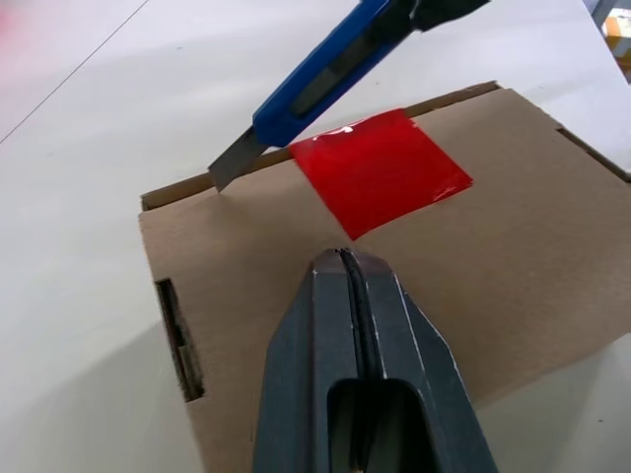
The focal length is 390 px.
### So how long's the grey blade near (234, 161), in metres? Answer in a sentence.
The span of the grey blade near (234, 161) along its longest direction is 0.022 m.

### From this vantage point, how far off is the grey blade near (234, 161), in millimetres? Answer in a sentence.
The distance from the camera to the grey blade near (234, 161) is 129 mm.

